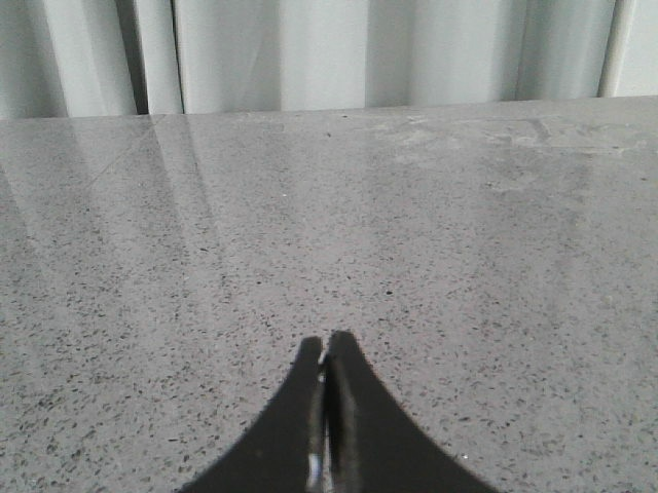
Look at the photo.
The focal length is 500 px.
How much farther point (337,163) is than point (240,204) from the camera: 3.0 inches.
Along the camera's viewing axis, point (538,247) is 12.5 inches out.
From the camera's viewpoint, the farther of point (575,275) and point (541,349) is point (575,275).
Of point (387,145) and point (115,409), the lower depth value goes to point (115,409).
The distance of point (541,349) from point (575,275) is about 2.9 inches.
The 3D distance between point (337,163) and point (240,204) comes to 4.6 inches.
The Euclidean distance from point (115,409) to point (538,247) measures 9.9 inches.
